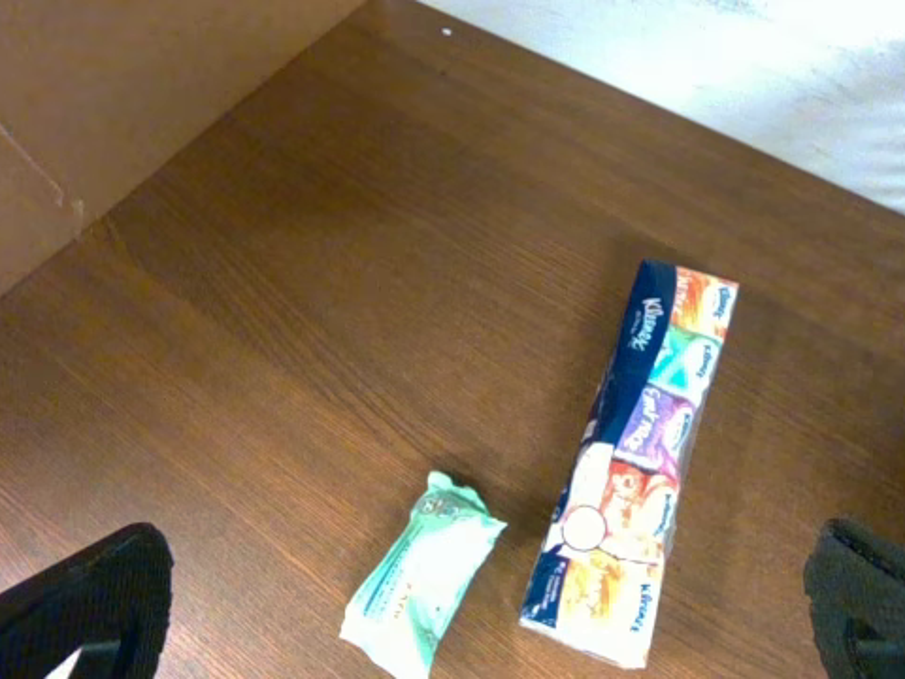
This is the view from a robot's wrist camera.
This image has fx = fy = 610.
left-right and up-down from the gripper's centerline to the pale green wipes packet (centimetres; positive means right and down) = -6.6, +23.5
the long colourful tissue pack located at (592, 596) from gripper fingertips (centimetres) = 28.2
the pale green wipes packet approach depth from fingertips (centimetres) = 19.2
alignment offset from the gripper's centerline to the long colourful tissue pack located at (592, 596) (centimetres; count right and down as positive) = +4.6, +21.3
